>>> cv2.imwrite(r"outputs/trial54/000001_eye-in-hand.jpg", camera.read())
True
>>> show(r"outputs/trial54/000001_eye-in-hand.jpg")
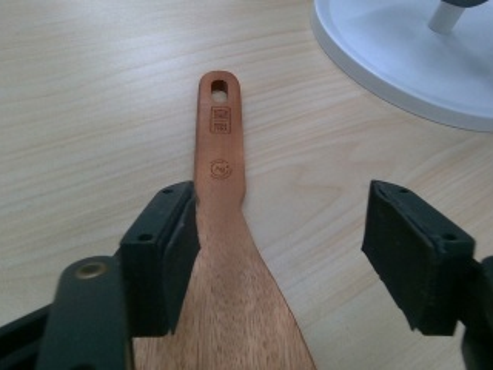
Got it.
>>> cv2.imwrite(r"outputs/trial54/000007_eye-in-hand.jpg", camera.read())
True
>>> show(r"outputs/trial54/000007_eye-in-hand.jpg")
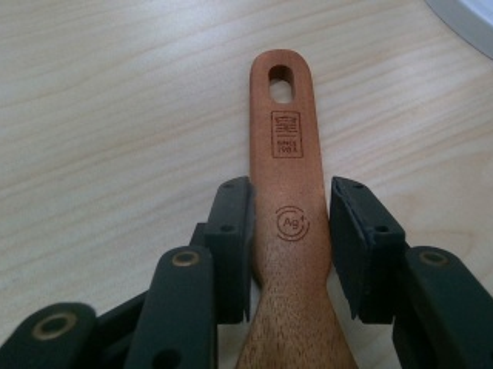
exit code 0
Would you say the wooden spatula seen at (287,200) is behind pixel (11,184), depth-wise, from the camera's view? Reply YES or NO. NO
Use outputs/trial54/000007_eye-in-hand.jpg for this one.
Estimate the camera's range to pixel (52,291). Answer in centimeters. approximately 10.1 cm
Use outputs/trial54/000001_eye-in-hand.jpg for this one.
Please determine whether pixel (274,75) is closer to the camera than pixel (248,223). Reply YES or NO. NO
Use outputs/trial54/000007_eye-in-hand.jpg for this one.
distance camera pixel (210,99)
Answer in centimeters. approximately 13.4 cm
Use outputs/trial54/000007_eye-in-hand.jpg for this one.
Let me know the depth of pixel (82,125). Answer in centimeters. approximately 12.7 cm
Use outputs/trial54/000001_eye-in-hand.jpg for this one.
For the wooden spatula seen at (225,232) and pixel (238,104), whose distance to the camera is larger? pixel (238,104)
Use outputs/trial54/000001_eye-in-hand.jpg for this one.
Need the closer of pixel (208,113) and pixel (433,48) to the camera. pixel (208,113)
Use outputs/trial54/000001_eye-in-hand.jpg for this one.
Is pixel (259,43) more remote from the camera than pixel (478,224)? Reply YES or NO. YES
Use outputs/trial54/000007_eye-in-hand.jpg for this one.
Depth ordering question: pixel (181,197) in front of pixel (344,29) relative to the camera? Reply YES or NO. YES
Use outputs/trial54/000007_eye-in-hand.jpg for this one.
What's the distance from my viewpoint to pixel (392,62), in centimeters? approximately 14.5 cm
